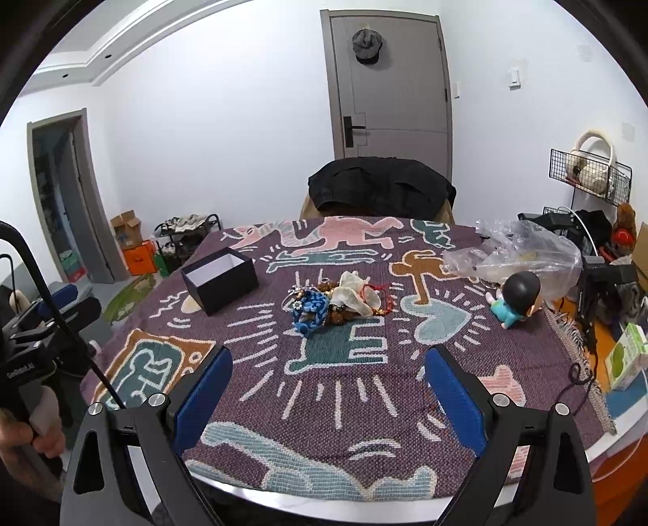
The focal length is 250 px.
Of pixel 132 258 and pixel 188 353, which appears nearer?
pixel 188 353

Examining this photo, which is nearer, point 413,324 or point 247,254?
point 413,324

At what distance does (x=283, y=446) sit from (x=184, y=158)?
7.365ft

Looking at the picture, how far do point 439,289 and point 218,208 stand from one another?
2.008m

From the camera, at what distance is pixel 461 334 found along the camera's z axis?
31.0 centimetres

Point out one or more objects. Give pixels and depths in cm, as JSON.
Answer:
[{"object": "open black box", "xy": [219, 279], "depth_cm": 39.4}]

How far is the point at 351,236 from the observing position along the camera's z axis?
614mm

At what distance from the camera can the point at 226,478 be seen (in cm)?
17.1

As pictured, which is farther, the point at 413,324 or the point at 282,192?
the point at 282,192

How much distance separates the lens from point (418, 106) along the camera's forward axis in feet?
4.592

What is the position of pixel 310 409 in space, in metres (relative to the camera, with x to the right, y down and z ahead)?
(-0.019, 0.142, 0.245)

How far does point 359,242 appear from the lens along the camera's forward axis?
0.590m

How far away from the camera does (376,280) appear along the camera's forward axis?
1.473ft

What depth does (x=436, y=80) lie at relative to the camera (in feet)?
4.132

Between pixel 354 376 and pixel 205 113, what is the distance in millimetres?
2126

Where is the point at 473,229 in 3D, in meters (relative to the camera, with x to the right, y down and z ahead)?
(0.391, -0.133, 0.581)

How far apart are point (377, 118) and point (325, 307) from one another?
167.7 cm

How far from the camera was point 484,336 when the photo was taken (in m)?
0.299
